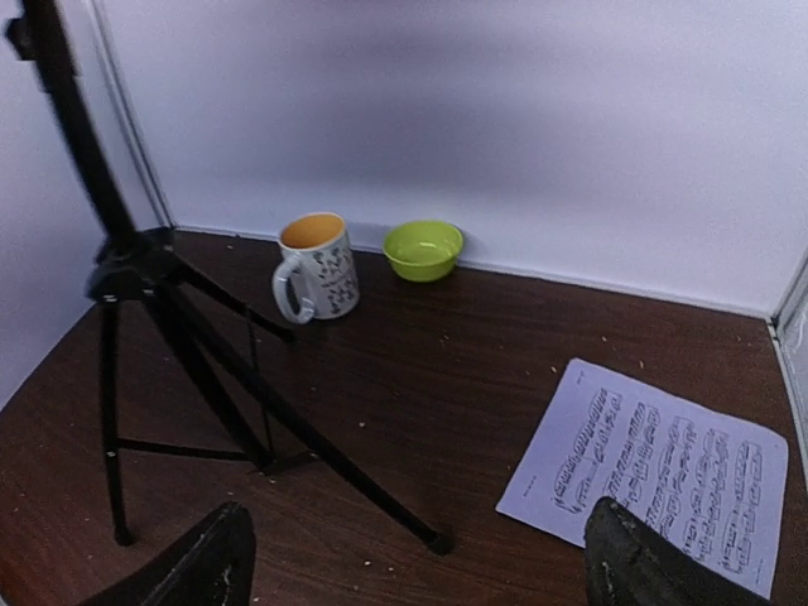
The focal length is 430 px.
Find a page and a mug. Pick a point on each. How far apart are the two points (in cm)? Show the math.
Page: at (697, 472), depth ≈ 34.6 cm
Mug: at (318, 268), depth ≈ 50.2 cm
Gap in the image plane ≈ 45.7 cm
Depth gap = 50.2 - 34.6 = 15.6 cm
Distance = sqrt(gap in the image plane^2 + depth gap^2) = sqrt(45.7^2 + 15.6^2) = 48.3 cm
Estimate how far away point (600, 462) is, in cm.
37.7
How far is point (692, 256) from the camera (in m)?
0.51
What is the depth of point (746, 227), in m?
0.45
